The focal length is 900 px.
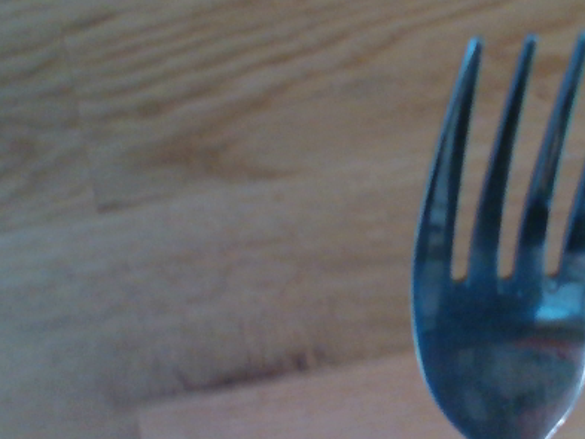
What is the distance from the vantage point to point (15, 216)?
8.91 inches

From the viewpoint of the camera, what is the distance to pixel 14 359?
0.738 feet

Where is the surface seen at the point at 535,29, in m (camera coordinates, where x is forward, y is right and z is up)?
(0.220, 0.059, 0.046)

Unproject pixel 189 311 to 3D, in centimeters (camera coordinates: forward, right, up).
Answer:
(22.2, -2.5, -2.3)

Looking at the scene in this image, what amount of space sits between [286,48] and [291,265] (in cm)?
5.4

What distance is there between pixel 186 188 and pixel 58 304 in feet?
0.140

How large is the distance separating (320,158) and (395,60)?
0.030 m

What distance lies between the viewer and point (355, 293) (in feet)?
0.720

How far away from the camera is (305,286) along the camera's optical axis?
0.723 ft

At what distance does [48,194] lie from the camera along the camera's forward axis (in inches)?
8.90

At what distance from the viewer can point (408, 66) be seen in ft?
0.723

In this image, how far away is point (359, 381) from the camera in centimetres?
21.9

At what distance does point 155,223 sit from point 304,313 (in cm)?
4.3

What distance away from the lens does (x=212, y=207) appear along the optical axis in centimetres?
22.3

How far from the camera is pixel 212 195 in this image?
0.223m

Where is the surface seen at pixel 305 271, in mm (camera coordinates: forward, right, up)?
(221, 3, -13)

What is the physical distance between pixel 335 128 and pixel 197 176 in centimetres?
3.6

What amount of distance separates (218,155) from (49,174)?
1.68 inches
